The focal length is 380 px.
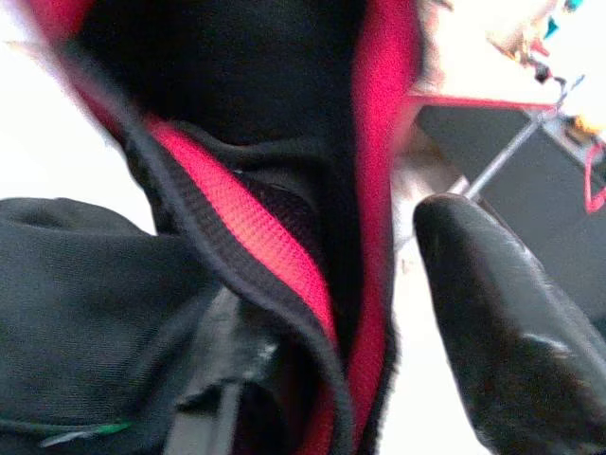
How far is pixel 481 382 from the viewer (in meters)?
0.060

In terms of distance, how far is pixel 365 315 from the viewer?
2.44 inches

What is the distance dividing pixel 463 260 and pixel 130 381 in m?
0.090

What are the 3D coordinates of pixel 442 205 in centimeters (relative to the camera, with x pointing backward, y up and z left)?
(-8.7, 0.4, -3.2)

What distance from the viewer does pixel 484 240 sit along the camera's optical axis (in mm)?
69

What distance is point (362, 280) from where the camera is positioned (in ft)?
0.207

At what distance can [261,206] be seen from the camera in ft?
0.203

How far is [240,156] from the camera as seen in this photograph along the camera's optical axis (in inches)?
3.48

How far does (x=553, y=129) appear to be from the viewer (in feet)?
2.956

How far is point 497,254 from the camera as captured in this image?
6.5cm

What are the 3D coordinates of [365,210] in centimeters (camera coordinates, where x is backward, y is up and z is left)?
(-6.3, 0.2, -1.0)

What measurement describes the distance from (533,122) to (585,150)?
0.214 meters

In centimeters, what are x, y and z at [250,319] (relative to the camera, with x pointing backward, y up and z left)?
(-5.5, -1.4, 0.8)

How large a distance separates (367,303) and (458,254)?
0.021m

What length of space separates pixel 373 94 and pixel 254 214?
0.027 metres

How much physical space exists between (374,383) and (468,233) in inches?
1.31

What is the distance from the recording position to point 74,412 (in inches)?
3.98

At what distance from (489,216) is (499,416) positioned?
0.040m
